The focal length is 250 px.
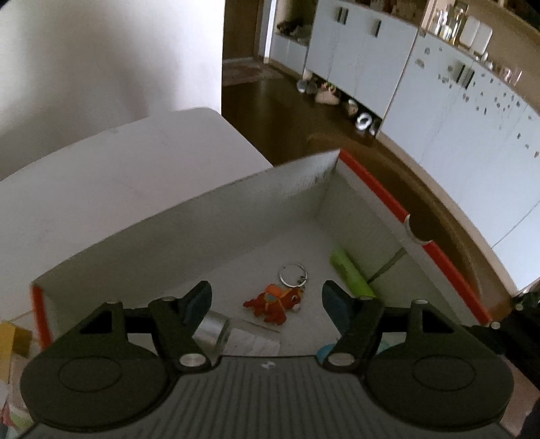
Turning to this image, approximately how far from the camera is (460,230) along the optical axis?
1331mm

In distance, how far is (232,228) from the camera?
0.215 metres

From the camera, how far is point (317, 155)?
8.11 inches

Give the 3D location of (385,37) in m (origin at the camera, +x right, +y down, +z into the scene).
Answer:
(0.786, -1.256, 1.192)

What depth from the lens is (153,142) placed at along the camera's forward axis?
0.352m

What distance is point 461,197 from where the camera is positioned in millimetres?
1280

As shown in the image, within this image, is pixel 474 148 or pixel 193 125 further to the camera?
pixel 474 148

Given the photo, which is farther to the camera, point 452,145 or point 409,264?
point 452,145

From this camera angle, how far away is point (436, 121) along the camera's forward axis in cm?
122.0

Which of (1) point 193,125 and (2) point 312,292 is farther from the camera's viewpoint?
(1) point 193,125

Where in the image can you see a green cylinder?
[351, 272]

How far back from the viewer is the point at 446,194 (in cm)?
137.8

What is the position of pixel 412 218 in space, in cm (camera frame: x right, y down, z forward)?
(19.9, -1.1, 30.9)

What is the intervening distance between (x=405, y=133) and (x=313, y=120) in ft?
2.267

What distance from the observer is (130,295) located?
194mm

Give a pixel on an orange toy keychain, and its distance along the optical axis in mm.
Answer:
(275, 302), 219 mm

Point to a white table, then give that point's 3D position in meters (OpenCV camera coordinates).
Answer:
(101, 175), at (-0.241, -0.074, 0.304)

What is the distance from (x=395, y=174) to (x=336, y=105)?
6.372 ft

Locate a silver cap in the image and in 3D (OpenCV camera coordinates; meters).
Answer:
[216,329], at (-0.039, 0.077, 0.178)

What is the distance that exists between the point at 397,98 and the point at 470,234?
104.8cm

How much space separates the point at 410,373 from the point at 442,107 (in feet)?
5.493
